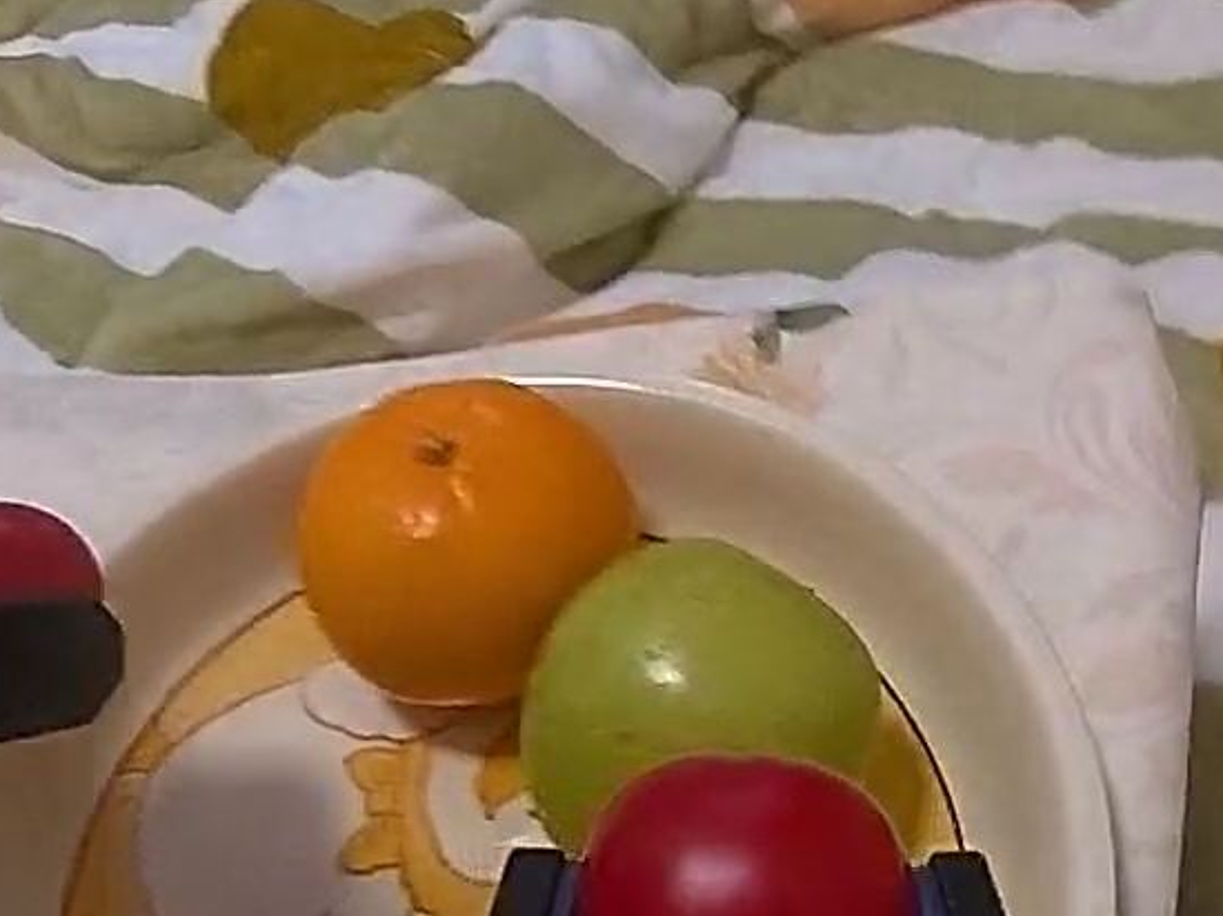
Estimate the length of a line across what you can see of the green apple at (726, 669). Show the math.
Physical size: about 5.2 cm
Opposite edges: (520, 718), (858, 639)
Apparent size = sqrt((858 - 520)^2 + (718 - 639)^2) = 347 px
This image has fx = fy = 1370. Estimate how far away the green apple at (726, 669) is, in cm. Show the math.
Distance = focal length * physical size / apparent size = 1370 * 5.2 / 347 = 20.5 cm
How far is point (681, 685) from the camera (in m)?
0.20
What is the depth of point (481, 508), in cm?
21.7
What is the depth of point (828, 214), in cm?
61.7
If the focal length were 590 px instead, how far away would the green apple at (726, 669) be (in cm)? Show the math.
Distance = focal length * physical size / apparent size = 590 * 5.2 / 347 = 8.8 cm
